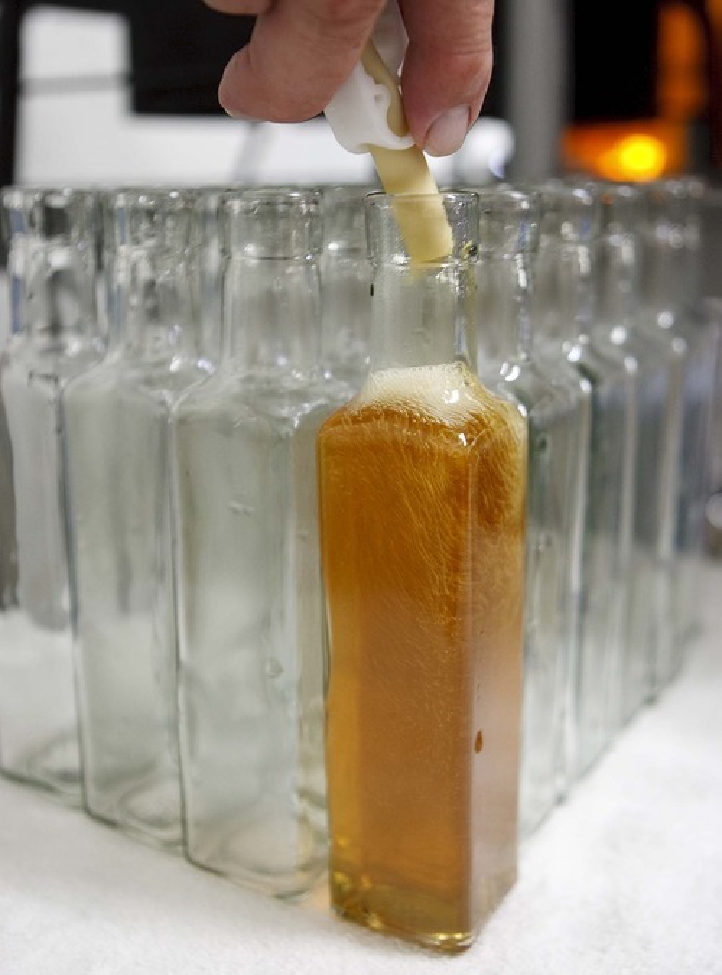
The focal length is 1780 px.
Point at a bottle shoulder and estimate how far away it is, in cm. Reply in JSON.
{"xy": [429, 405], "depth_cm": 48.1}
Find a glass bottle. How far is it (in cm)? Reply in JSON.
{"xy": [422, 598], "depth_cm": 48.9}
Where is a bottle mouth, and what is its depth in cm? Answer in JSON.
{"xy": [422, 228], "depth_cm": 47.6}
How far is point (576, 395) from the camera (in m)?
0.566
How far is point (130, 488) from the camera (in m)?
0.562
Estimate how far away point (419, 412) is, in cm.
48.1
